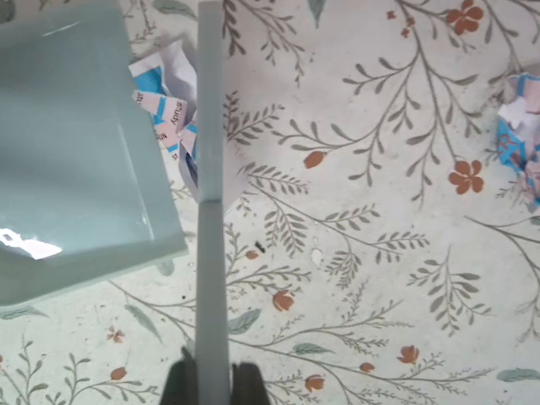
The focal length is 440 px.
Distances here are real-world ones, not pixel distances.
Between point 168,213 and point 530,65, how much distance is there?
0.635 ft

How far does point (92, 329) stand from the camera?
0.847ft

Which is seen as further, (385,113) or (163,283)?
(163,283)

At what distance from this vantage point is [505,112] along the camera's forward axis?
0.220 m

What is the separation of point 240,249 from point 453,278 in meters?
0.119

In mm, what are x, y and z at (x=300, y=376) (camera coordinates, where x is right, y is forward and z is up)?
(16, 281, -95)

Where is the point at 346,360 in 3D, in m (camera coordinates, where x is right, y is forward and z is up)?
(0.043, 0.279, -0.085)

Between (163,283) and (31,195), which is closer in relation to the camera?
(31,195)

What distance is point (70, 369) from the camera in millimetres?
267

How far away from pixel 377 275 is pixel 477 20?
0.436ft

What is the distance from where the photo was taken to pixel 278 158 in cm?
22.9

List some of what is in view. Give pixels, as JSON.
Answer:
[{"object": "pale brush", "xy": [210, 98]}]

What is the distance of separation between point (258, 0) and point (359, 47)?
0.053 metres

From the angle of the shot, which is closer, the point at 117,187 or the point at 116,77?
the point at 116,77

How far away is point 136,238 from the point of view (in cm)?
23.9

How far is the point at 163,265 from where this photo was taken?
0.246 m

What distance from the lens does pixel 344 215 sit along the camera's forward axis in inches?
9.60

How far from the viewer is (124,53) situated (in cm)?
20.1
